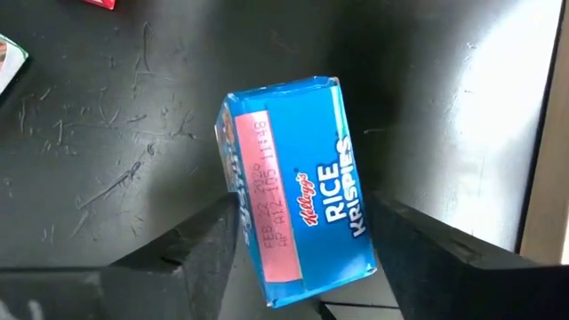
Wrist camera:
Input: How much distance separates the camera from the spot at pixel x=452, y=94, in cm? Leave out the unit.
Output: 25.6
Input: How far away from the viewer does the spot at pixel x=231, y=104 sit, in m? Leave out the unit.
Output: 0.087
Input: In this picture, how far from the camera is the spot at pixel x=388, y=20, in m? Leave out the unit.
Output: 0.240
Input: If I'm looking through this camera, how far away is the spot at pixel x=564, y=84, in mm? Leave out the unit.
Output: 271
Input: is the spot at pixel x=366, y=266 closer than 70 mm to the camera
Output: nope
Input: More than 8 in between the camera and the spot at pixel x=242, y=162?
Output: nope
